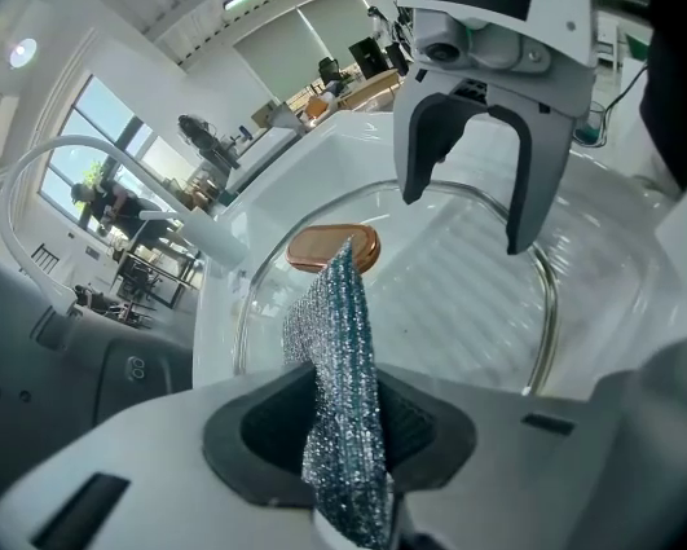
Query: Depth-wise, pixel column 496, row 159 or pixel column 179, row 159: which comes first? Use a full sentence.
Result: In the depth comparison of pixel column 496, row 159 and pixel column 179, row 159, the closer one is pixel column 496, row 159.
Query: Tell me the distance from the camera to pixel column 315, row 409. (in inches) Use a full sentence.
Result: The depth at pixel column 315, row 409 is 3.2 inches.
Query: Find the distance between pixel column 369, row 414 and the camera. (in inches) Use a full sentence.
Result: The depth at pixel column 369, row 414 is 2.6 inches.
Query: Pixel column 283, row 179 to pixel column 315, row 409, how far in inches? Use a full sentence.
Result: Between pixel column 283, row 179 and pixel column 315, row 409, the distance is 19.4 inches.
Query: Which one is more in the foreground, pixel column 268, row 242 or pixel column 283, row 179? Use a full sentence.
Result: When pixel column 268, row 242 and pixel column 283, row 179 are compared by distance to the camera, the closer is pixel column 268, row 242.
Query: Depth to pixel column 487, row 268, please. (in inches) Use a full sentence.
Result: Relative to the camera, pixel column 487, row 268 sits at a depth of 5.9 inches.
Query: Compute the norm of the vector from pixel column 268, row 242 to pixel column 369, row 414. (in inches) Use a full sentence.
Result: Taking depth into account, pixel column 268, row 242 and pixel column 369, row 414 are 14.2 inches apart.
